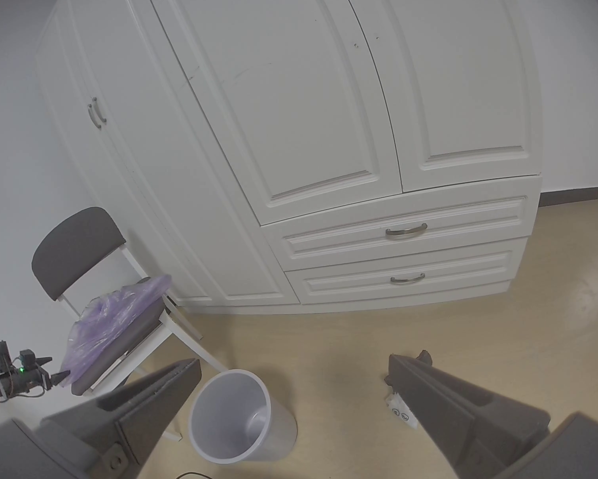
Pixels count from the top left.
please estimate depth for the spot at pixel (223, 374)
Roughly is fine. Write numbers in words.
Four hundred thirty-nine millimetres
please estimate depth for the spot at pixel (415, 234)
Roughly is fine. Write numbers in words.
Five hundred six millimetres
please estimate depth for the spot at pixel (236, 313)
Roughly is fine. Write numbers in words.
Nine hundred forty-six millimetres
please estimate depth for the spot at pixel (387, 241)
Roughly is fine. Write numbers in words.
Five hundred thirty-eight millimetres
